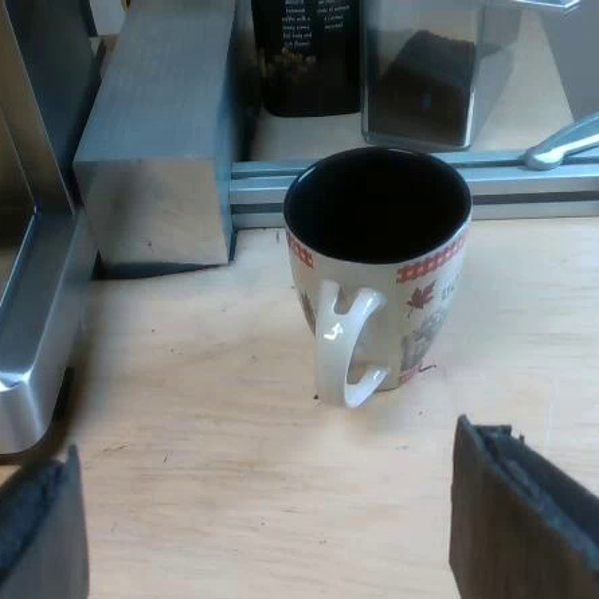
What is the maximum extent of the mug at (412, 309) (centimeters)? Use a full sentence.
The longest visible dimension of the mug at (412, 309) is 11.5 cm.
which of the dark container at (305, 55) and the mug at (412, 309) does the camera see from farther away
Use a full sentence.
In terms of distance to the camera, between the dark container at (305, 55) and the mug at (412, 309) the larger belongs to the dark container.
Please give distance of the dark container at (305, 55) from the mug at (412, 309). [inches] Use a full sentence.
The real-world distance between the dark container at (305, 55) and the mug at (412, 309) is approximately 10.7 in.
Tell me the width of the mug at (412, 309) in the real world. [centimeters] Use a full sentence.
The physical width of the mug at (412, 309) comes out to 7.3 cm.
